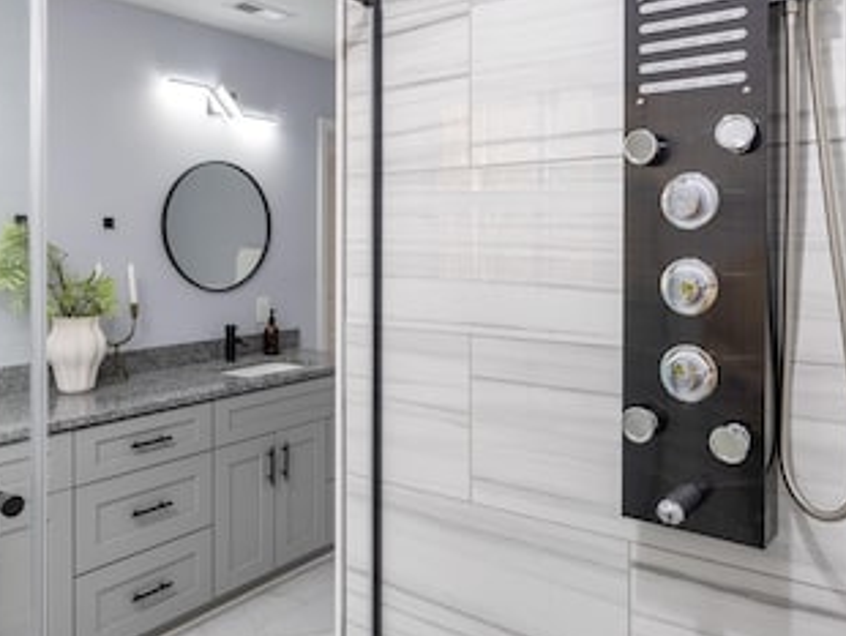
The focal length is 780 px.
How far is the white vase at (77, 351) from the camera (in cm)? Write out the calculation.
Endpoints: (77, 316), (77, 394)
True span ≈ 17.9 cm
Span in pixels = 394 - 316 = 78 px
Depth = focal length × true span / span in pixels = 780 × 17.9 / 78 = 179.0 cm
